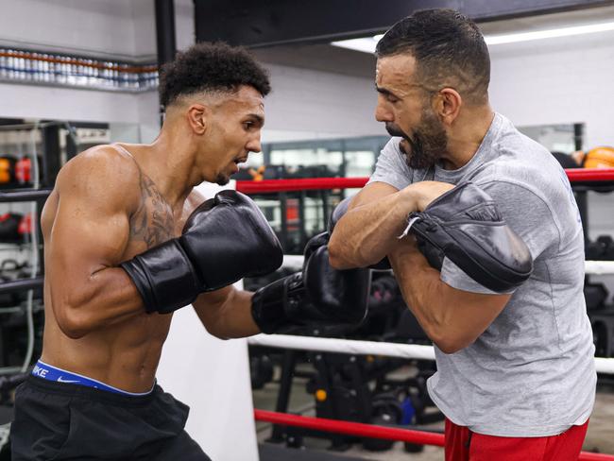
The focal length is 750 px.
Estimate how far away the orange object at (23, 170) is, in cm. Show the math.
Edges: (23, 156), (23, 185)
Actual span ≈ 17.3 cm
Apparent span = 185 - 156 = 29 px
Depth = focal length × actual span / apparent span = 750 × 17.3 / 29 = 447.4 cm
